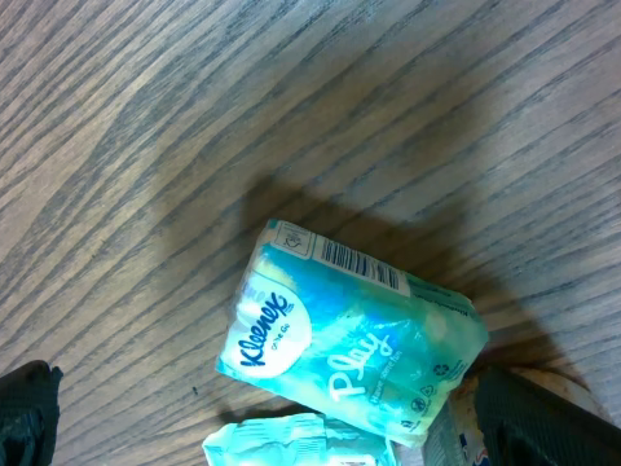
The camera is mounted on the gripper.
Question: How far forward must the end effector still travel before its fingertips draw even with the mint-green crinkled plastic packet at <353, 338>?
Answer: Approx. 2.5cm.

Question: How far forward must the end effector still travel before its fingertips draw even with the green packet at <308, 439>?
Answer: Approx. 5.6cm.

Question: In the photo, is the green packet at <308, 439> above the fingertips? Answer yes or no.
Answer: No.

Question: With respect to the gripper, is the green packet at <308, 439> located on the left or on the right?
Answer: Right.

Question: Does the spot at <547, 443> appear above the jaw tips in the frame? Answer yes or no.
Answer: No.

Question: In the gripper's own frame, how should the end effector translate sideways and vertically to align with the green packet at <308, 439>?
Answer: Right 1.3cm and down 8.6cm.

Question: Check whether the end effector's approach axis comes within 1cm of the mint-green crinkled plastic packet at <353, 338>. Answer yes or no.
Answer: no

